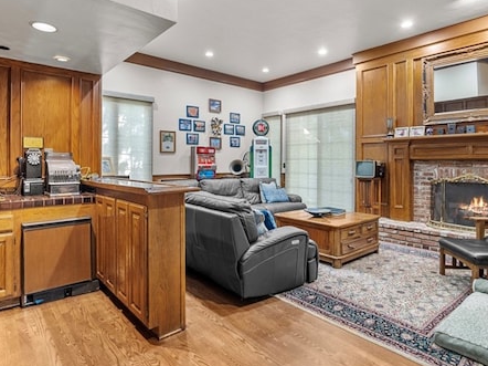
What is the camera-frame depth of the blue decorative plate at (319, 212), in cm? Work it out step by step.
Opposite edges: (306, 212), (331, 212)
Actual span across the line of sight ≈ 33.2 cm
Apparent span = 331 - 306 = 25 px
Focal length ≈ 330 px
Depth = focal length × actual span / apparent span = 330 × 33.2 / 25 = 438.2 cm
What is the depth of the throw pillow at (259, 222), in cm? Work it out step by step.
Opposite edges: (254, 208), (262, 235)
Actual span across the line of sight ≈ 26.6 cm
Apparent span = √((262 - 254)² + (235 - 208)²) = 28 px
Depth = focal length × actual span / apparent span = 330 × 26.6 / 28 = 313.5 cm
